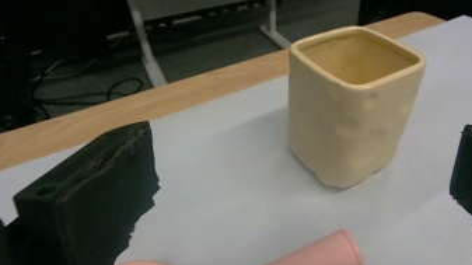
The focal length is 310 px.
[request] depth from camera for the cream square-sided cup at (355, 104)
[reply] 203 millimeters
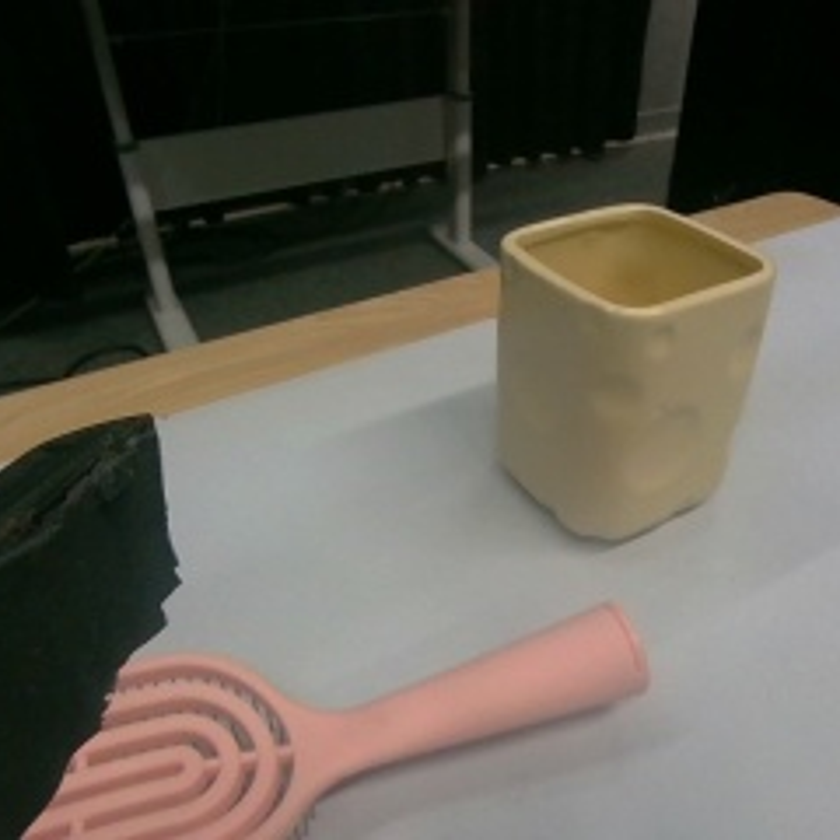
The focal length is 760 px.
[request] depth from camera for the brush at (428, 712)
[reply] 225 millimeters
